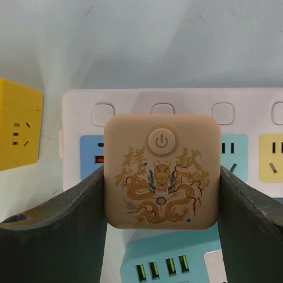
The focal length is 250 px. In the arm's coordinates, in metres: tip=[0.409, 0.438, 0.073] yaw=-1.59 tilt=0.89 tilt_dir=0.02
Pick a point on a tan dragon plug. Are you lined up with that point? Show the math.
Tan dragon plug: at (162, 147)
Spot straight below the gripper: (162, 171)
Offset right in the image ≈ 0.001 m
Offset up in the image ≈ 0.014 m
Image right, in the arm's axes = (cos(yaw), sin(yaw)) = (cos(-1.59), sin(-1.59)) = (-0.019, -1.000)
Image up, in the arm's axes = (-sin(yaw), cos(yaw)) = (1.000, -0.019)
Move = offset right * image right + offset up * image up = 0.001 * (-0.019, -1.000) + 0.014 * (1.000, -0.019) = (0.014, -0.001) m
New position = tip + move = (0.409, 0.438) + (0.014, -0.001) = (0.423, 0.437) m
Distance to move = sqrt(0.014^2 + (-0.001)^2) = 0.014 m
Lined up (within 0.02 m)? 0.014 < 0.02, so yes
